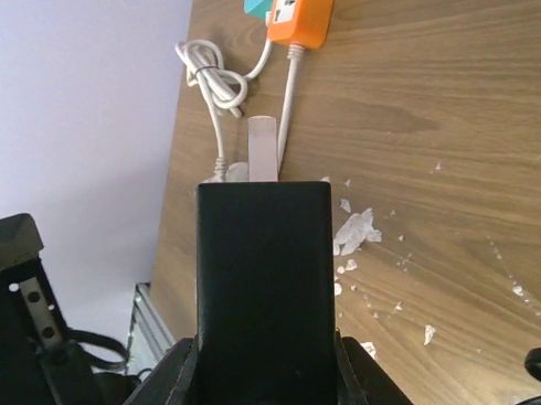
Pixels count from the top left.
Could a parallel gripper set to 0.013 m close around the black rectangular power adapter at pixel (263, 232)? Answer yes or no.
no
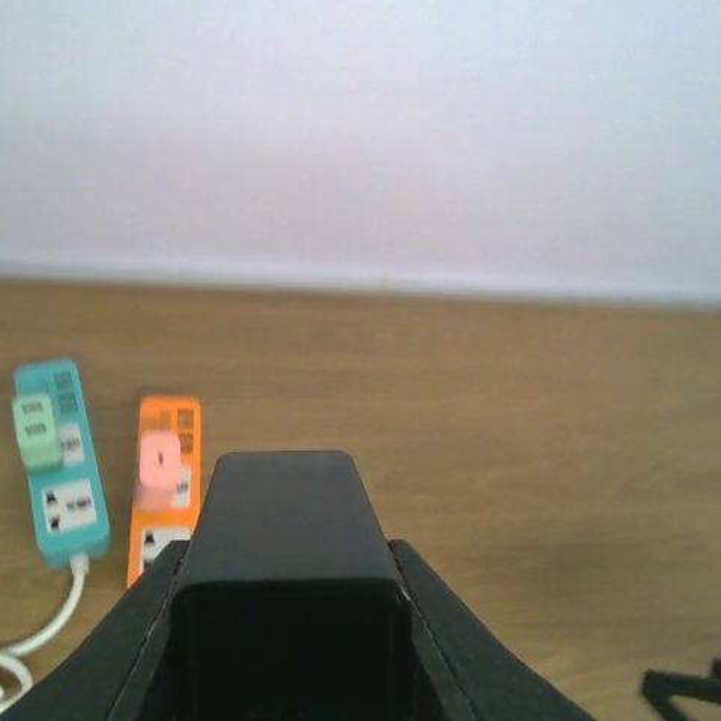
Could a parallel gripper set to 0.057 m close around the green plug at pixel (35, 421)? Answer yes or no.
yes
